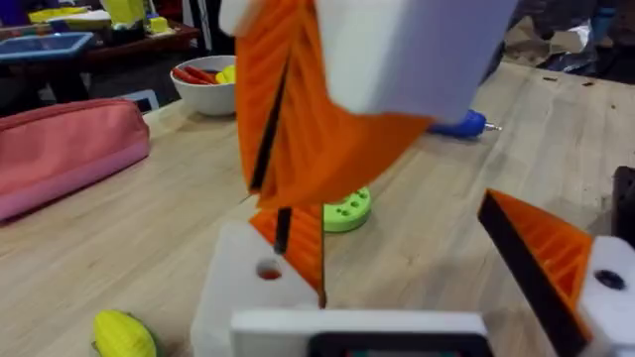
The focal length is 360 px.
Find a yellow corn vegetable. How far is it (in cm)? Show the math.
Location: (125, 335)
Endpoints: (93, 333), (155, 333)
Size in the image = 155 - 93 = 62 px
Real size ≈ 4.9 cm
Distance from the camera = focal length × real size / size in the image = 360 × 4.9 / 62 = 28.5 cm
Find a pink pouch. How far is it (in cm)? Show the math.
Location: (60, 149)
Endpoints: (44, 107), (80, 189)
Size in the image = √((80 - 44)² + (189 - 107)²) = 90 px
Real size ≈ 11.2 cm
Distance from the camera = focal length × real size / size in the image = 360 × 11.2 / 90 = 44.8 cm
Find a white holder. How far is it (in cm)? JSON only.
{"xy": [248, 288], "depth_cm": 11.6}
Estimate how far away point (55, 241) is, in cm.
40.2
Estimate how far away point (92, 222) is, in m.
0.425
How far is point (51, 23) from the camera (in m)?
1.365
